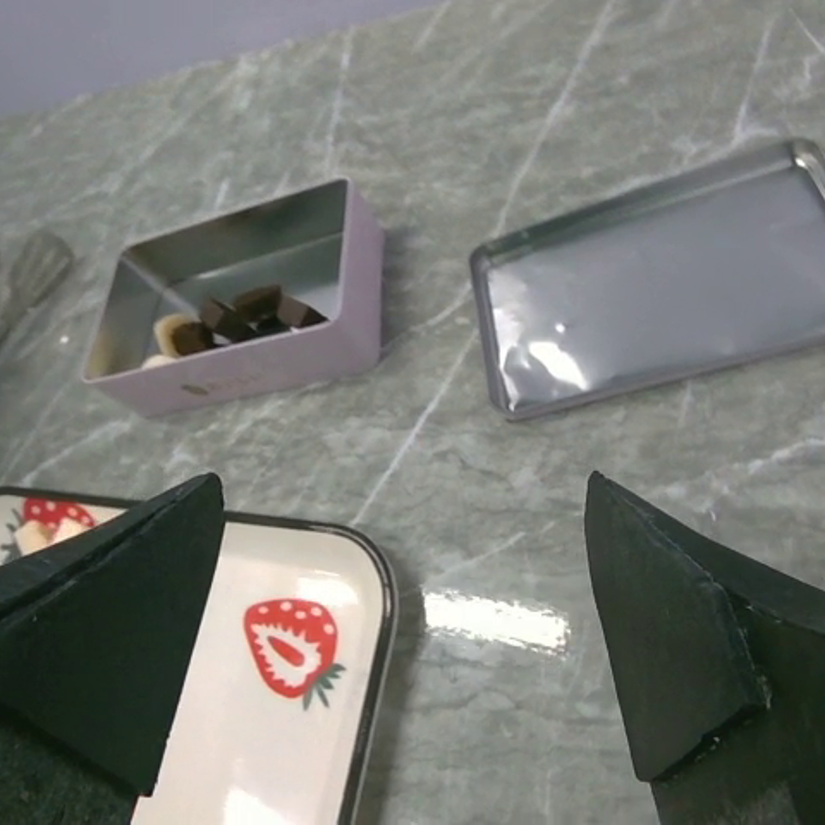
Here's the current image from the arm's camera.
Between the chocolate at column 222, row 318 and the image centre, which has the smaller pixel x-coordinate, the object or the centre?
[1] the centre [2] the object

2

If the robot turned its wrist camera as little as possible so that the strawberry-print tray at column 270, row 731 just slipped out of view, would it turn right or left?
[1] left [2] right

2

